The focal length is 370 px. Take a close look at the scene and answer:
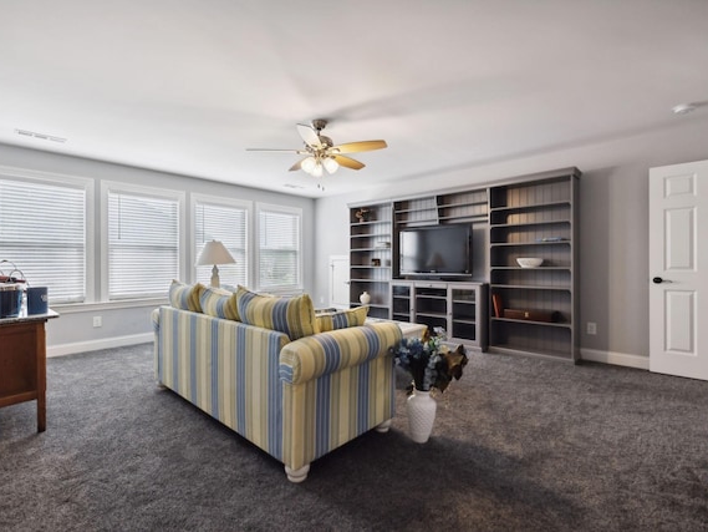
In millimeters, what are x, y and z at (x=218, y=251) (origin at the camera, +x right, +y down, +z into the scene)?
(-1524, -167, 4052)

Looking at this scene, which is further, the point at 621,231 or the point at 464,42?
the point at 621,231

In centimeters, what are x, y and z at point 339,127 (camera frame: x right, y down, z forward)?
(-15, -132, 350)

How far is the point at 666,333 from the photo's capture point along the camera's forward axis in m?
3.65

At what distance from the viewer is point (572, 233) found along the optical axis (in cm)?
403

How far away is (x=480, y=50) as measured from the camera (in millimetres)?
2305

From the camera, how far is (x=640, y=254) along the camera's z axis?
3.92 m

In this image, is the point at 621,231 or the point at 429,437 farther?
the point at 621,231

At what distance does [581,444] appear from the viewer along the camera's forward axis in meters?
2.26

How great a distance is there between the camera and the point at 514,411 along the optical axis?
2727 mm

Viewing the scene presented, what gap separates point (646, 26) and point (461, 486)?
268 centimetres

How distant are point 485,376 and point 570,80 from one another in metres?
2.57

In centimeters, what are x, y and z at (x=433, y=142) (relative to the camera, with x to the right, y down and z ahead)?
(86, -135, 404)

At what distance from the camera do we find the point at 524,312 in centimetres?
435

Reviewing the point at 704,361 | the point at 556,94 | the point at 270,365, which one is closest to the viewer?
the point at 270,365

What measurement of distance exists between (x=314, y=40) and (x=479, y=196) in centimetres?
345

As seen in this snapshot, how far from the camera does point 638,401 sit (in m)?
2.94

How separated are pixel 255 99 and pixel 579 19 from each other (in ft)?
7.19

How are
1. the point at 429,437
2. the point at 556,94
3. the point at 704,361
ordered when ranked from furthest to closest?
the point at 704,361 > the point at 556,94 > the point at 429,437

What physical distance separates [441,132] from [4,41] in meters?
3.37

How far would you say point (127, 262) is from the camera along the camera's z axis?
15.6 feet

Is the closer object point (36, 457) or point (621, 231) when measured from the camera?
point (36, 457)

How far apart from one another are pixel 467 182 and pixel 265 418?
14.2ft
